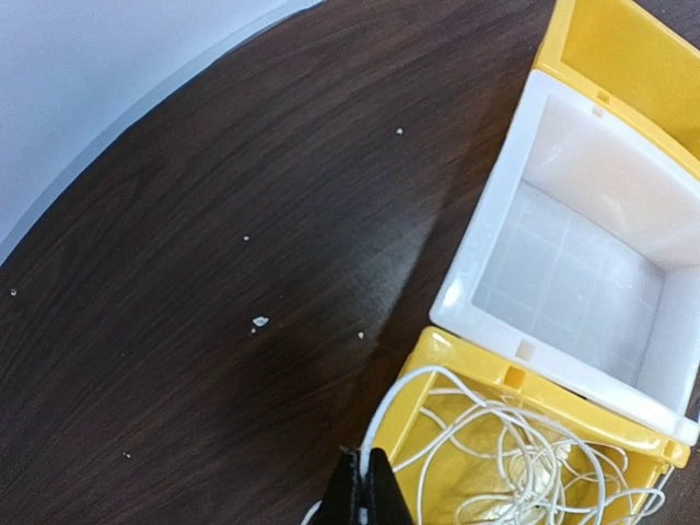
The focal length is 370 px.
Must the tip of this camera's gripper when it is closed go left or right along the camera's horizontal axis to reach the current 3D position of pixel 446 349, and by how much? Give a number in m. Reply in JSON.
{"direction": "right", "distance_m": 0.027}

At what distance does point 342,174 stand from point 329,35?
116mm

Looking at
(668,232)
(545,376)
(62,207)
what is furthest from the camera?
(62,207)

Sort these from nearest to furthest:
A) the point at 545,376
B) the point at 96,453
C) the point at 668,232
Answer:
the point at 545,376, the point at 668,232, the point at 96,453

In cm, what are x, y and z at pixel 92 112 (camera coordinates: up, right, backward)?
(12.2, -20.1, -20.8)

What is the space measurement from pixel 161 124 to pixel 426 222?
19.2cm

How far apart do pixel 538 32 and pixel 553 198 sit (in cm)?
15.3

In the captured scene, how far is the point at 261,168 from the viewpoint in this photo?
0.210 metres

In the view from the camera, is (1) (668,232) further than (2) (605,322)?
No

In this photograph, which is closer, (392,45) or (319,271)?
(319,271)

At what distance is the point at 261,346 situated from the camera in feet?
0.632

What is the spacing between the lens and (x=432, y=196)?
0.675ft

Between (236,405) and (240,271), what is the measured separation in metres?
0.075

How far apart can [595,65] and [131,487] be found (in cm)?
43.5

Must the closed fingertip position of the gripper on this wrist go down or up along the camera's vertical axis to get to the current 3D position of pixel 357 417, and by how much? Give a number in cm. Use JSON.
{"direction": "down", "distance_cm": 2.3}

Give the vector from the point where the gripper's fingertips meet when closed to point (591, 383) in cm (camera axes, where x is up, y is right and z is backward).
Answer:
(1.3, 8.3, -1.9)

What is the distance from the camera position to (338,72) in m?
0.221

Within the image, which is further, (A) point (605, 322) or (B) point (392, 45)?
(B) point (392, 45)

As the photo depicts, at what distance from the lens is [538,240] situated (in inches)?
7.82

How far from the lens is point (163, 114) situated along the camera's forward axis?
219 millimetres

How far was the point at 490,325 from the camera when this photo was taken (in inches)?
4.56

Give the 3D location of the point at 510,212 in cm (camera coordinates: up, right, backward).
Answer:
(3.6, 8.8, -20.1)

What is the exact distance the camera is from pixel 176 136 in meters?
0.215

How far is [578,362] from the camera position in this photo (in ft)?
0.371

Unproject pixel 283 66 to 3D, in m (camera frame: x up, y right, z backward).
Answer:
(0.143, -0.052, -0.223)

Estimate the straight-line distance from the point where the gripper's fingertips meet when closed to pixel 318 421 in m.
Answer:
0.099

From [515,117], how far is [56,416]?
0.323 meters
